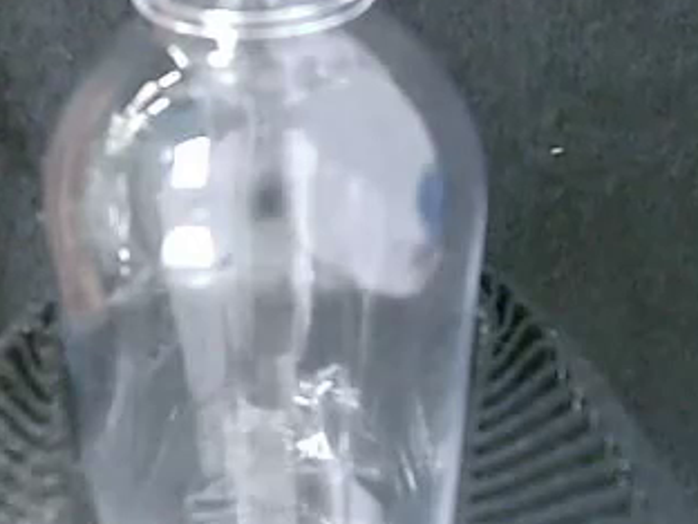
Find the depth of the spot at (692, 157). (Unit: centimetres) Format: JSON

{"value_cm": 16.3}

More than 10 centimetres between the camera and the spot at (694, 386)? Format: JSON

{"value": true}

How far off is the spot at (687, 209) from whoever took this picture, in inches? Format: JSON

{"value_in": 6.5}

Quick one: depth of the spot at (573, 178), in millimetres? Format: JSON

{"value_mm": 164}

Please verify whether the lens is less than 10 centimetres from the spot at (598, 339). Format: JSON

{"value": false}

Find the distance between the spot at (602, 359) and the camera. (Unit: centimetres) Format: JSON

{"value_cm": 16.6}

